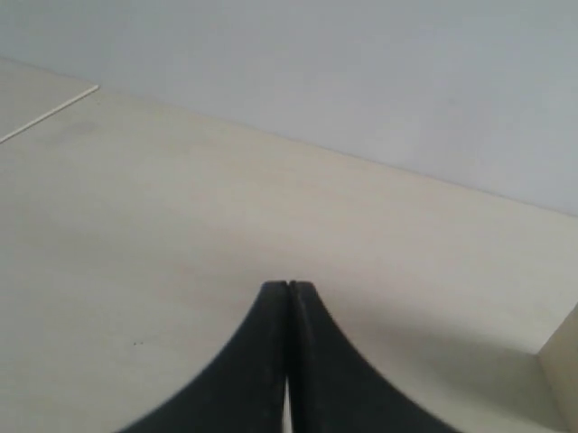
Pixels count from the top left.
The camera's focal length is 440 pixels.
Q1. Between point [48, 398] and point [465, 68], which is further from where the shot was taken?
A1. Point [465, 68].

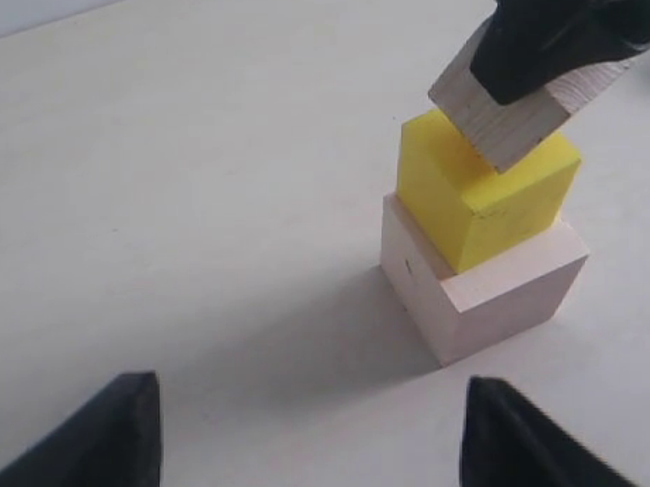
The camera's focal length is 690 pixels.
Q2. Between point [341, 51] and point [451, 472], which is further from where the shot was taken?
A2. Point [341, 51].

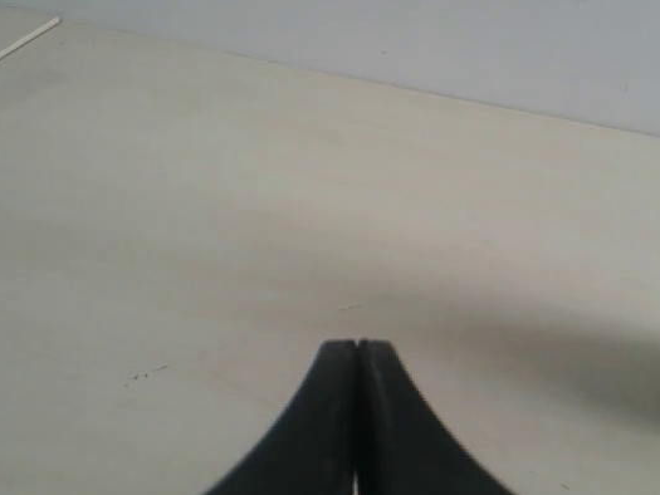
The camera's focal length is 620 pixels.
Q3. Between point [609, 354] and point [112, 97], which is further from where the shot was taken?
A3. Point [112, 97].

